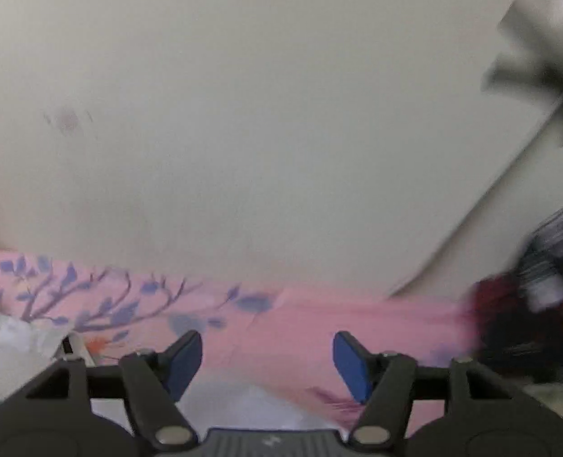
Need depth of point (107, 69) from the camera. Answer in a sentence. -> I'd estimate 0.250 m.
Hey, which is nearer the camera, point (322, 140) or point (244, 189)? Tell me briefly. -> point (322, 140)
i need the depth for point (269, 145)
Tell me briefly. -> Looks like 0.253 m.
Need to know if point (467, 217) is further from the camera than point (454, 107). Return a boolean. -> true
What's the depth of point (543, 182) in this frame? Tell me briefly. -> Close to 0.203 m.
